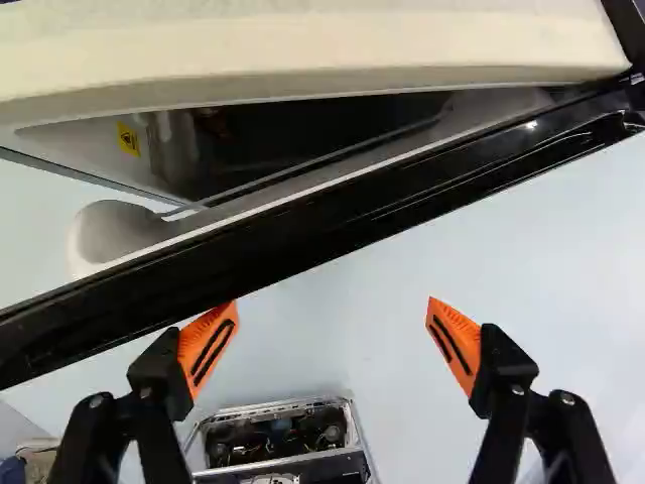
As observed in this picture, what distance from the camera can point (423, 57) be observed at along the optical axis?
128 millimetres

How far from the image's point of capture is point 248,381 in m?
0.912

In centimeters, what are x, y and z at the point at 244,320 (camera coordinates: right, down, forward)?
(-32.9, 25.5, 90.0)

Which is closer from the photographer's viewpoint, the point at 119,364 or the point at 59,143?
the point at 59,143

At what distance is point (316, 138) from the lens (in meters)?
0.488

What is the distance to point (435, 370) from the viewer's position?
1.008m

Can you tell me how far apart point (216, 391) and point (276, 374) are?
230mm

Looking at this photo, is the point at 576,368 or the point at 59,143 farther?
the point at 576,368

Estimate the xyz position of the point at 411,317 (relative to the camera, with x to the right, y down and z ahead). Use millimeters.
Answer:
(324, 266, 984)

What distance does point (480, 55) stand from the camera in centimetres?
13.2

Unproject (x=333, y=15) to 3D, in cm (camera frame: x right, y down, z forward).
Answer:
(0.0, -12.1, 12.1)

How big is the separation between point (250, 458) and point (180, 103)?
1008 millimetres

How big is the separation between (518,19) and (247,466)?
0.907 m

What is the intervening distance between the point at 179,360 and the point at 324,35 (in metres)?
0.178

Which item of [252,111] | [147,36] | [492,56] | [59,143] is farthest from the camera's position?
[252,111]

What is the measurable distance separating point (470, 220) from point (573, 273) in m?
0.576

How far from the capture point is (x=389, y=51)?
0.126 metres

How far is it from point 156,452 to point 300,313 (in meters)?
0.860

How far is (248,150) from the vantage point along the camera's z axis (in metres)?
0.470

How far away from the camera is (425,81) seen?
14.0 centimetres

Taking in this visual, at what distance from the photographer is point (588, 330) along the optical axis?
109.4 cm

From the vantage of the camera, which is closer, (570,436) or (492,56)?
(570,436)

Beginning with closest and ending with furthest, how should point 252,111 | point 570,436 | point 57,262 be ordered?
1. point 570,436
2. point 252,111
3. point 57,262
